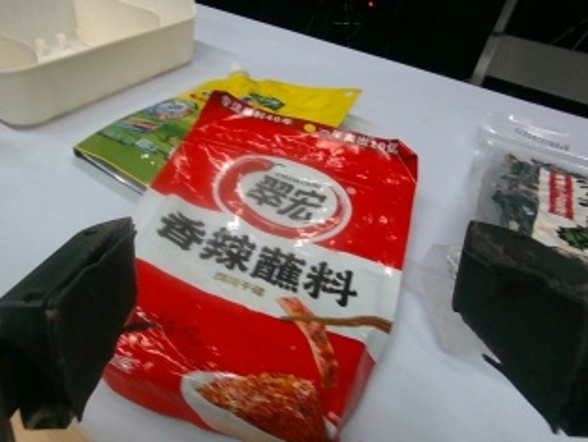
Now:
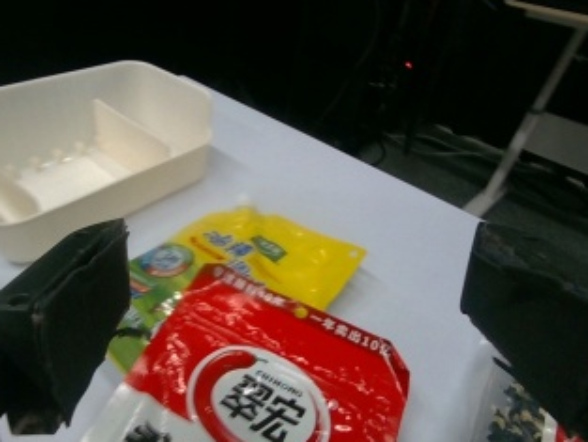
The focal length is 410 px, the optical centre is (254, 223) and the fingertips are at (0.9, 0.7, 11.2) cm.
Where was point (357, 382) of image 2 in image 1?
[370, 174]
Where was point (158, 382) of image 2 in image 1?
[183, 187]
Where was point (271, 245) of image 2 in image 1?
[269, 99]
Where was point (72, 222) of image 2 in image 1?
[72, 80]
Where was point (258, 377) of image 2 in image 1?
[277, 177]
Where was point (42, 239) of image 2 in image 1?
[42, 96]
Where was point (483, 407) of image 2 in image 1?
[484, 187]
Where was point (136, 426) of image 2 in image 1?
[169, 213]
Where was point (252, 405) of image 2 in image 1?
[276, 196]
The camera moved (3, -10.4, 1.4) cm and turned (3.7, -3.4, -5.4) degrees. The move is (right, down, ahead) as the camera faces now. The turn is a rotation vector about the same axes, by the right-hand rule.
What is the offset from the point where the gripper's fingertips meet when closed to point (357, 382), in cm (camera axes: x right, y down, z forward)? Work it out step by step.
Match in image 1: (370, 174)
Lens distortion: small
With the camera's turn undone = (370, 174) rotated by (-3.7, 3.4, 5.4) degrees = (399, 212)
Shift in y = 212 − 382 = -170 px
Pixels from centre = 212 − 223 = -11 px
Depth = (focal length × move down − pixels from centre × move ahead) / shift = (410 × (-10.4) − (-11) × 1.4) / (-170) = (-4264 − (-15.4)) / (-170) = -4248.6 / (-170) = 25.0 cm
Right of the camera = (x − centre x) × depth / focal length = (357 − 254) × 25.0 / 410 = 6.3 cm
Down from the camera = (y − centre y) × depth / focal length = (382 − 223) × 25.0 / 410 = 9.7 cm
Offset = (right, down, depth) − fingertips = (6.3, 9.7, 25.0) − (0.9, 0.7, 11.2) = (5.4, 9.0, 13.8) cm
Would the fingertips close on that exact spot? no
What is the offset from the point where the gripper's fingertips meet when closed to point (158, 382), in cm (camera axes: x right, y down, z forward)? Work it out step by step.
Match in image 1: (183, 187)
Lens distortion: small
With the camera's turn undone = (183, 187) rotated by (-3.7, 3.4, 5.4) degrees = (210, 208)
Shift in y = 208 − 382 = -174 px
Pixels from centre = 208 − 223 = -15 px
Depth = (focal length × move down − pixels from centre × move ahead) / shift = (410 × (-10.4) − (-15) × 1.4) / (-174) = (-4264 − (-21)) / (-174) = -4243 / (-174) = 24.4 cm
Right of the camera = (x − centre x) × depth / focal length = (158 − 254) × 24.4 / 410 = -5.7 cm
Down from the camera = (y − centre y) × depth / focal length = (382 − 223) × 24.4 / 410 = 9.5 cm
Offset = (right, down, depth) − fingertips = (-5.7, 9.5, 24.4) − (0.9, 0.7, 11.2) = (-6.6, 8.8, 13.2) cm
Would the fingertips close on that exact spot? no
